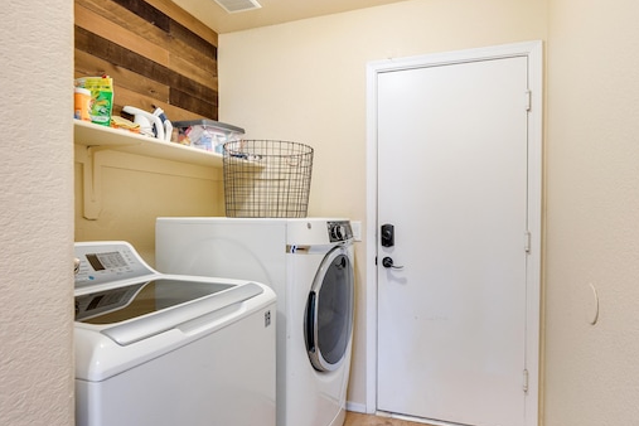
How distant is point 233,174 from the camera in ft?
7.84

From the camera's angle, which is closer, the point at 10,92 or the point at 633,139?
the point at 10,92

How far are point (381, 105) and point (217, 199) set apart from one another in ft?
4.17

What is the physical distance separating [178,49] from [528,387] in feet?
8.89

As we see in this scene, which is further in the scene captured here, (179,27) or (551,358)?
(179,27)

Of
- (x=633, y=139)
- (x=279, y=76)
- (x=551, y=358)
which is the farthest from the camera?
(x=279, y=76)

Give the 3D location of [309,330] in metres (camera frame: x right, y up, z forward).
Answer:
(-0.04, -0.50, 1.54)

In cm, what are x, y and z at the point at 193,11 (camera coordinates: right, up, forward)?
(-75, 122, 228)

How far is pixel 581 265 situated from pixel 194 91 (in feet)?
7.39

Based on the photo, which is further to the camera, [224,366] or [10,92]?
[224,366]

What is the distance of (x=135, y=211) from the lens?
1.94m

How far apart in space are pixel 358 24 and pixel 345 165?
847mm

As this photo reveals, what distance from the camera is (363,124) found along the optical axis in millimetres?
2145

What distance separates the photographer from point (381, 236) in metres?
2.10

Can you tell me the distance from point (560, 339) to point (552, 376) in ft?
0.89

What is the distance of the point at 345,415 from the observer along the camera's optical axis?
2.13m

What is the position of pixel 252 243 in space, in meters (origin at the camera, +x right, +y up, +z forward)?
(-0.27, -0.13, 1.53)

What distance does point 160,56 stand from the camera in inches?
83.2

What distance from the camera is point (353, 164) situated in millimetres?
2176

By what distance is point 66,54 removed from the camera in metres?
0.66

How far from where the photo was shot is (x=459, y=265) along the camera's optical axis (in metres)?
1.93

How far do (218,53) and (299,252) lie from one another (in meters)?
1.75

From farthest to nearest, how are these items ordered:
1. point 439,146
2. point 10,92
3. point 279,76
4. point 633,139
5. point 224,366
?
point 279,76, point 439,146, point 224,366, point 633,139, point 10,92
